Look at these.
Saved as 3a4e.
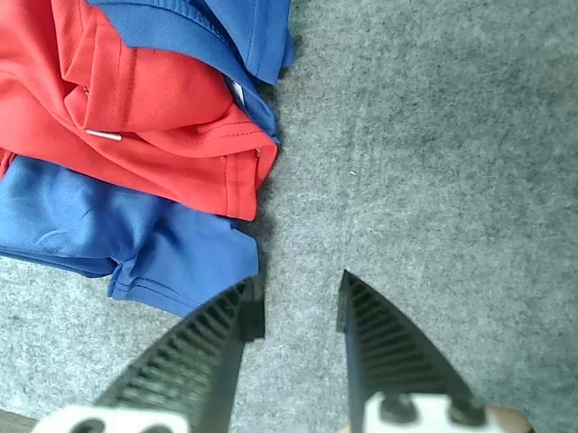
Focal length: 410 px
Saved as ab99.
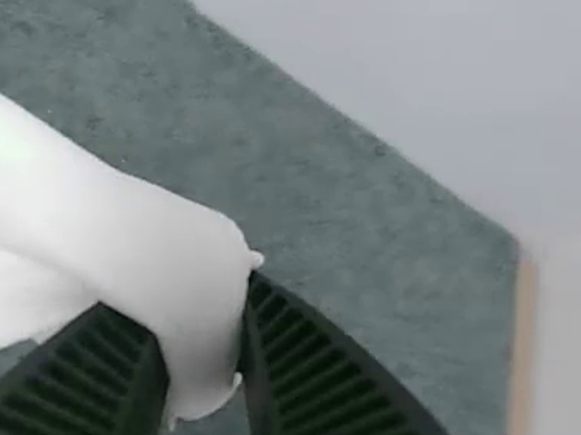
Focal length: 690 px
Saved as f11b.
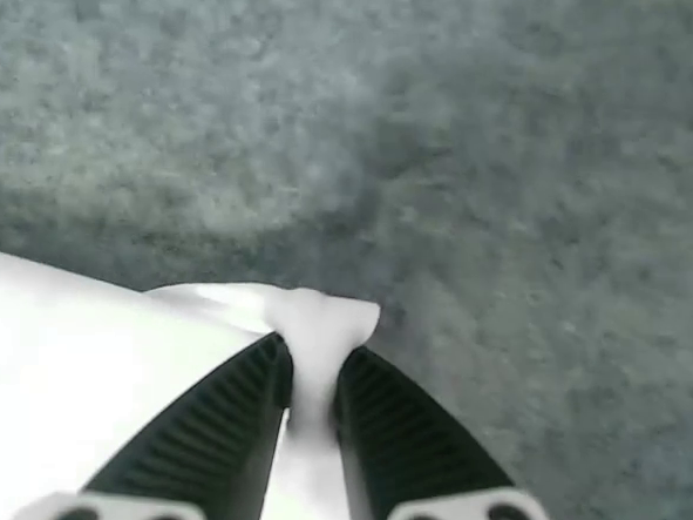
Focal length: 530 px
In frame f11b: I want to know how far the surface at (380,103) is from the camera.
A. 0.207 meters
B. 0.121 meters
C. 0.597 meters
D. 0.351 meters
B
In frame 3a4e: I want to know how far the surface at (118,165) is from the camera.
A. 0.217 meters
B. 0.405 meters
A
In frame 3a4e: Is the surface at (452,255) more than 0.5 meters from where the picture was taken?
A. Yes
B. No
B
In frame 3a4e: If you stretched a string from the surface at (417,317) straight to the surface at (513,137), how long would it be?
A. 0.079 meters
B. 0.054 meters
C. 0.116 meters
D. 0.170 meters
C
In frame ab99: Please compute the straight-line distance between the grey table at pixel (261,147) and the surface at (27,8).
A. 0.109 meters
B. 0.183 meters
B
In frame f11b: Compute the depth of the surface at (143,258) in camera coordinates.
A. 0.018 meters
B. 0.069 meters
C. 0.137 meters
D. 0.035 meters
C
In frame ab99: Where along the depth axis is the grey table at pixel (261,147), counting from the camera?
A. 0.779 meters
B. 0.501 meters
B
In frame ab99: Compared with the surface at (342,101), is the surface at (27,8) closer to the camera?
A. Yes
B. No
A
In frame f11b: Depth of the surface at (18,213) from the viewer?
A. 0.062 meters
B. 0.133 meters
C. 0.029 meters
B
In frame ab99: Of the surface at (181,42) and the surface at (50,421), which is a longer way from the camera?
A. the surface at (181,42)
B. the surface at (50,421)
A
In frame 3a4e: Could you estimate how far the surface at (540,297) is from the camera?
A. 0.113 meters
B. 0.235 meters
B
